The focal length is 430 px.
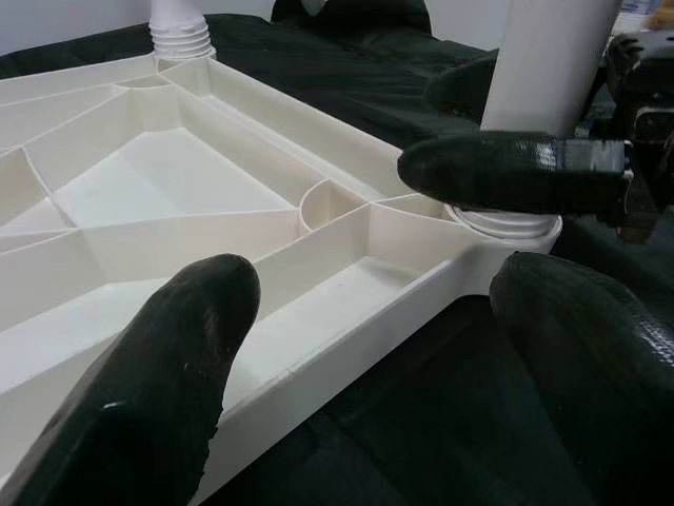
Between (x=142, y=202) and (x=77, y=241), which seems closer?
(x=77, y=241)

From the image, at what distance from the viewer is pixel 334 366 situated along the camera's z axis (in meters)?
0.12

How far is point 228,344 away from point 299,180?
140 mm

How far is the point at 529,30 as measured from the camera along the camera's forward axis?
12.2 cm

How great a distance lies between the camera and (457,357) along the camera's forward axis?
16.5 centimetres

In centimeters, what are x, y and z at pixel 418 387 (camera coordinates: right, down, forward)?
(2.8, 4.9, 15.5)

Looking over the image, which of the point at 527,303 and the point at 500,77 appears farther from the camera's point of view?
the point at 500,77

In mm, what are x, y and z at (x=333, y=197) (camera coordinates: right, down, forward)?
(-3, -25, 190)

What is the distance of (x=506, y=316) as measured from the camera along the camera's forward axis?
9.2cm

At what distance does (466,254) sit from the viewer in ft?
0.49

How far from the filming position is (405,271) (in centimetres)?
18.1

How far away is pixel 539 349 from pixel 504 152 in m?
0.07

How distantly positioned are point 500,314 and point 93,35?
57.0 centimetres

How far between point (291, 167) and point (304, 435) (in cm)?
12.8

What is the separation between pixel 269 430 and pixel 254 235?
8.2cm

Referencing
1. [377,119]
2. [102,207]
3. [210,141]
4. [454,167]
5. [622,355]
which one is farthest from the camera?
[377,119]

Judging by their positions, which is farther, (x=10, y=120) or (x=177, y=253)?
(x=10, y=120)

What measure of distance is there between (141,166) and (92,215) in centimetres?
5.3

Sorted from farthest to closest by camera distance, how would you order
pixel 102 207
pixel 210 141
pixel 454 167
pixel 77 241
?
pixel 210 141 > pixel 102 207 > pixel 77 241 > pixel 454 167

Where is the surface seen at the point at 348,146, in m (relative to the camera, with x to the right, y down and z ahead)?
(0.004, -0.060, 0.239)

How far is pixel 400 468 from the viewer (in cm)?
13.2

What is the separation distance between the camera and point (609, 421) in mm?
61

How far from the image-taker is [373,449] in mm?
136
